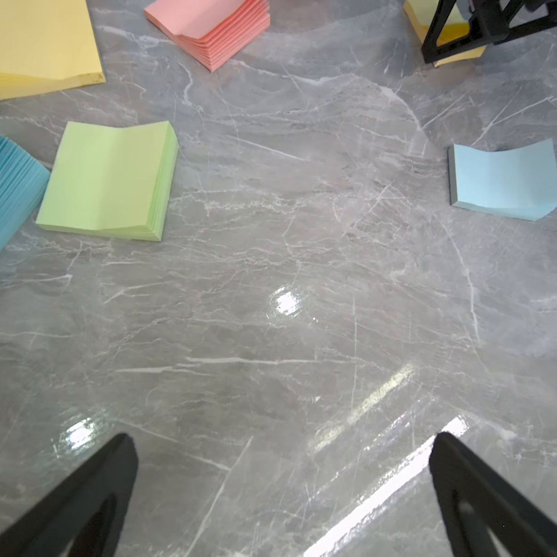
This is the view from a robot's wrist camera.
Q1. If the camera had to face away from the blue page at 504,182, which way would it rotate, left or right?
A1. left

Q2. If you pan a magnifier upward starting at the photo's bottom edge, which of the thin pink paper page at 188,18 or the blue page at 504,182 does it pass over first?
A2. the blue page

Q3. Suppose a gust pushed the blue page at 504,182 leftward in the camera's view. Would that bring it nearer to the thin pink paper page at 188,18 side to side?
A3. yes

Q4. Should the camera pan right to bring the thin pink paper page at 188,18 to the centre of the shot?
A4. no

